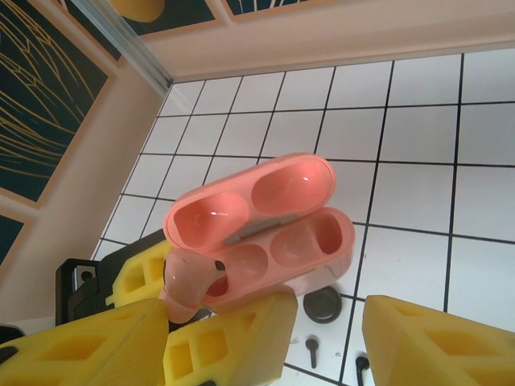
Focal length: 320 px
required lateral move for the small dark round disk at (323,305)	Right.
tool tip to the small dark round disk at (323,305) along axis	22.7cm.
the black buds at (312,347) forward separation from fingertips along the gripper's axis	20.0cm.
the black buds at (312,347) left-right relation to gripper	Right.
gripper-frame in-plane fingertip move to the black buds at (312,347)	Right 6.6cm, then down 27.1cm.
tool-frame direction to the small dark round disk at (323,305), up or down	Down.
